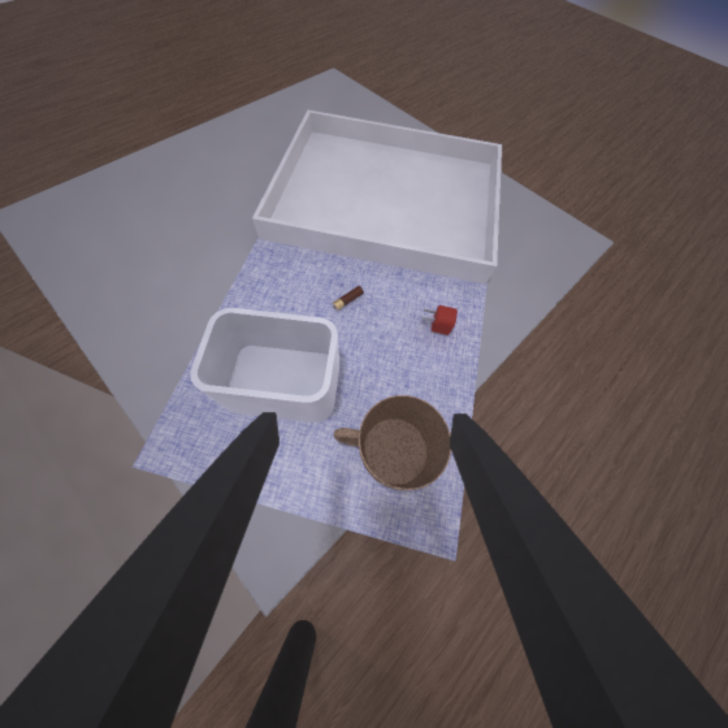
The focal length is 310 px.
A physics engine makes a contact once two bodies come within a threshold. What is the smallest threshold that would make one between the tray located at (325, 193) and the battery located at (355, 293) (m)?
Around 0.06m
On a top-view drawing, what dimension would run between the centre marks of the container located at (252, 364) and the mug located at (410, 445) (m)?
Around 0.17m
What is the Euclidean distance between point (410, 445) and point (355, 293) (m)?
Around 0.23m
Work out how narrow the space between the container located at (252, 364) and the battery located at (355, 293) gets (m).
Around 0.07m
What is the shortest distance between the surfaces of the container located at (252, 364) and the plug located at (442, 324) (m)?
Around 0.13m
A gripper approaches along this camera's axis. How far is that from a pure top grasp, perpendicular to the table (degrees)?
Around 24 deg
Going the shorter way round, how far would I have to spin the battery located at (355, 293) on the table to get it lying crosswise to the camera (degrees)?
Around 40 deg
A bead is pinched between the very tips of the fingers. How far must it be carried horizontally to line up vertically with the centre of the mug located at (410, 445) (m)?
Around 0.05m
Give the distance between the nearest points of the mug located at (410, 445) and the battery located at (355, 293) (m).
Around 0.17m
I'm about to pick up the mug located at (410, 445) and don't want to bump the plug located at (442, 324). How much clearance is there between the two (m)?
Around 0.13m
